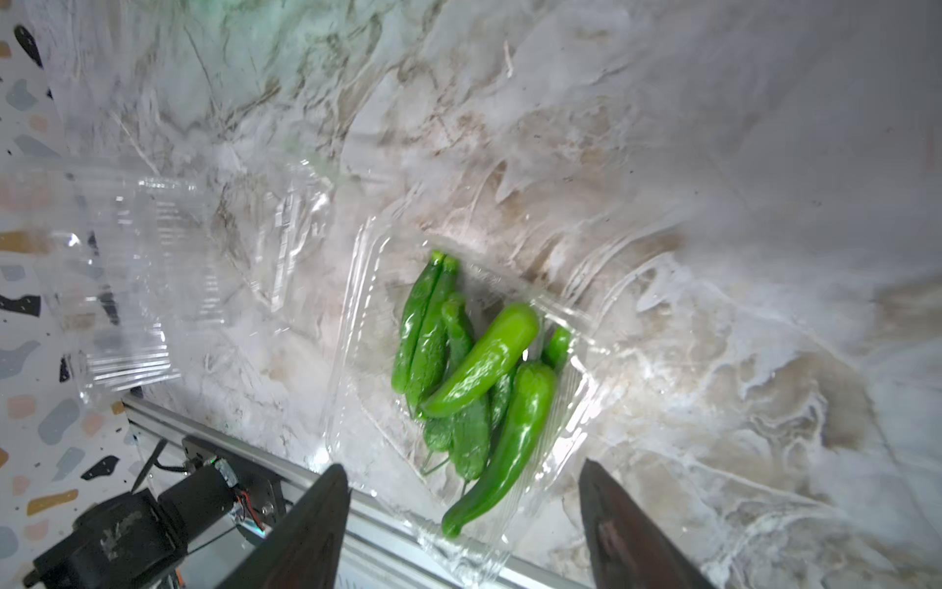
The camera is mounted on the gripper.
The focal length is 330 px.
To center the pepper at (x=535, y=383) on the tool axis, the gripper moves 3.5 centimetres to the right and 2.7 centimetres down.
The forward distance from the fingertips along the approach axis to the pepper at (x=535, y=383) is 7.0 centimetres.
